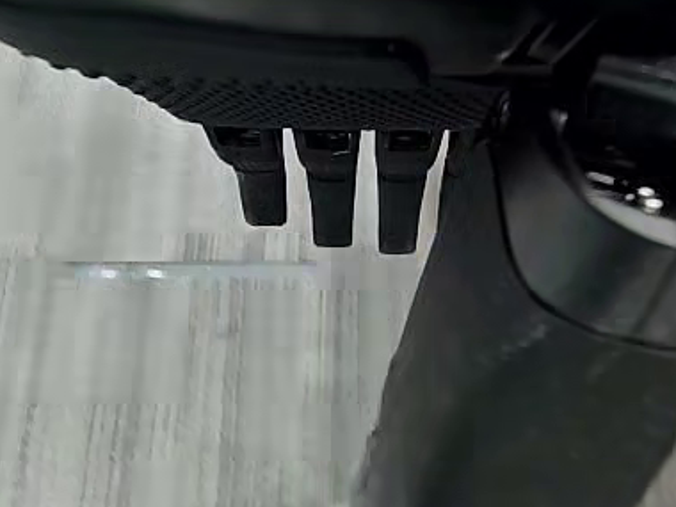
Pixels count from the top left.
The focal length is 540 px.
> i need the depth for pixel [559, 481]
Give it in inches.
In this image, the depth of pixel [559, 481] is roughly 2.7 in.
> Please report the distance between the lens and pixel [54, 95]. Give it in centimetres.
From the lens, pixel [54, 95] is about 62.0 cm away.
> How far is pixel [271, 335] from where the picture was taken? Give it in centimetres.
The distance between the lens and pixel [271, 335] is 53.9 cm.
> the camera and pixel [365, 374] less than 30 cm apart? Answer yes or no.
No.
